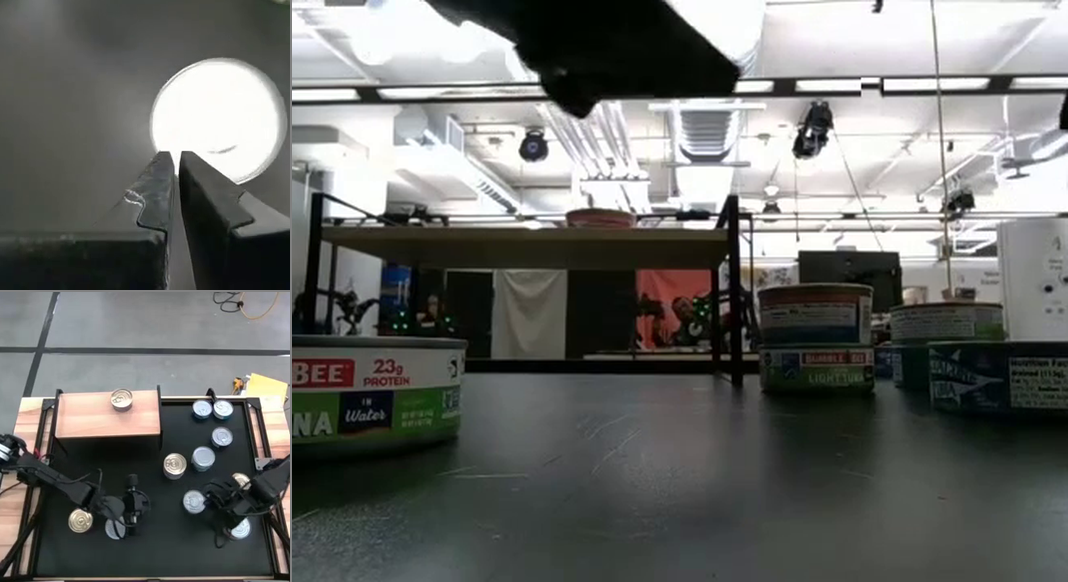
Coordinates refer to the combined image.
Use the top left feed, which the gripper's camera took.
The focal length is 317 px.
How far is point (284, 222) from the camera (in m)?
0.061
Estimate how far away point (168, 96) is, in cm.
25.3
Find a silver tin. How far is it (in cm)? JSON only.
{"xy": [218, 132], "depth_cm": 23.9}
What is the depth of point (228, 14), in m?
0.255
